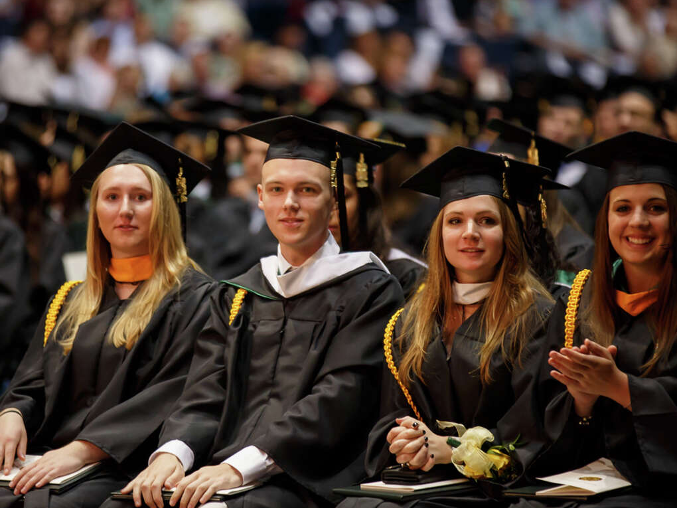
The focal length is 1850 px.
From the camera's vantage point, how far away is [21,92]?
2137 cm

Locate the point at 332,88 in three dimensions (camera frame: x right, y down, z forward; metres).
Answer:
(-0.07, -2.12, 23.79)

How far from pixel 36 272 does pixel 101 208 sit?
4.50 m

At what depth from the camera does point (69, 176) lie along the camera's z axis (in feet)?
46.8

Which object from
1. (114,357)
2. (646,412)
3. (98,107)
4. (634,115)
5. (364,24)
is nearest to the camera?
(646,412)

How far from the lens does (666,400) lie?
6.00 metres

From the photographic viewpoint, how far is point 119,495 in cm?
678

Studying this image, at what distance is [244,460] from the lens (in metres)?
6.77

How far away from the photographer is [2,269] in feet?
36.4

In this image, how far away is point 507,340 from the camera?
22.4ft

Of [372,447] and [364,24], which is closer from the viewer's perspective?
[372,447]

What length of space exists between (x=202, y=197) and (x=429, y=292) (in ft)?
30.0

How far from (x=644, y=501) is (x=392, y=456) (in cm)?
123

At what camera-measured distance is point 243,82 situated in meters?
24.1

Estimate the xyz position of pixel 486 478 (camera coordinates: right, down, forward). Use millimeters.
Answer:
(515, 779, 6428)

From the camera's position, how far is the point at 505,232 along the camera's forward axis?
23.6ft

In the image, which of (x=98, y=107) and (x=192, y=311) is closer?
(x=192, y=311)

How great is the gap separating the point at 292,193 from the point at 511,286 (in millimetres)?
1038

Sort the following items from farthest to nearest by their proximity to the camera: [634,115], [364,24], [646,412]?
[364,24], [634,115], [646,412]

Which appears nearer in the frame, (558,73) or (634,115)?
(634,115)

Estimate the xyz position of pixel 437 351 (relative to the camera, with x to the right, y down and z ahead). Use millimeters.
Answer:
(373, 369, 7009)

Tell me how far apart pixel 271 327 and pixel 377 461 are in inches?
35.7

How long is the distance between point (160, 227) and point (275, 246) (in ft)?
14.0
